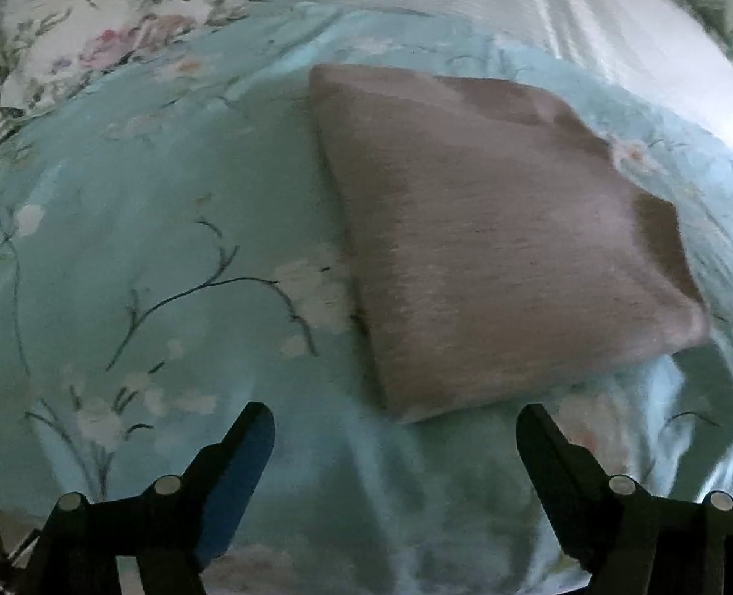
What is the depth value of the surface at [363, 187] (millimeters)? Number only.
172
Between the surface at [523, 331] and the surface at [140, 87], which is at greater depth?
surface at [140, 87]
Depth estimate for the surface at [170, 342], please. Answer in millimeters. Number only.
137
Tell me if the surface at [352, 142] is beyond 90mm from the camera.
Yes
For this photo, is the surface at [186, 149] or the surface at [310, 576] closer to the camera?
surface at [310, 576]
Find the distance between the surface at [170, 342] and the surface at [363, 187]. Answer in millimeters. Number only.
108
